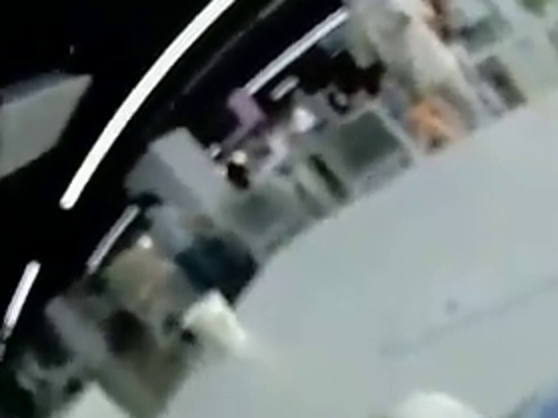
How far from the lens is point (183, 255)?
338.5 cm

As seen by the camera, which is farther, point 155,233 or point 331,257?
point 155,233

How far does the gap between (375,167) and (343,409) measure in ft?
6.454

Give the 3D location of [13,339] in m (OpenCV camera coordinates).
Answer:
(-3.524, 1.391, 4.577)

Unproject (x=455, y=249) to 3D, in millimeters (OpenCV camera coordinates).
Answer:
(174, 35, 397)

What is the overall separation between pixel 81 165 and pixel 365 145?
3.701 metres

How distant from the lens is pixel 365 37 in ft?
7.594

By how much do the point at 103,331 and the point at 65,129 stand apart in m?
2.963

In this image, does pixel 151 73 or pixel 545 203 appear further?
pixel 151 73

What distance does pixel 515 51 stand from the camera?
7.762ft

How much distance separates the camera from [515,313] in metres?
0.250

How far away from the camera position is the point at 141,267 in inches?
206.97

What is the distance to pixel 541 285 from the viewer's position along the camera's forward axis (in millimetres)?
253

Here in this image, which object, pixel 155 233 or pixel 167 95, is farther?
pixel 167 95

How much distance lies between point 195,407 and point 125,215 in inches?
209.89

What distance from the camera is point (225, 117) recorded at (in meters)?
3.409

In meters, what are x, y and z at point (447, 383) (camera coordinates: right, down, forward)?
(0.107, 0.108, 0.239)

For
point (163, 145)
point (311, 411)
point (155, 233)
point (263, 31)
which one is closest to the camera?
point (311, 411)

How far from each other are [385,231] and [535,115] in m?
0.332

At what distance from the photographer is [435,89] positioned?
7.371ft

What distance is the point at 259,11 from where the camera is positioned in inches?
183.50

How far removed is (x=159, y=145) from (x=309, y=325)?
17.880 feet

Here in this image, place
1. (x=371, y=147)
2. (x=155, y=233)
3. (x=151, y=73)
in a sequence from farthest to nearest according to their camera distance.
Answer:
(x=151, y=73) > (x=155, y=233) > (x=371, y=147)
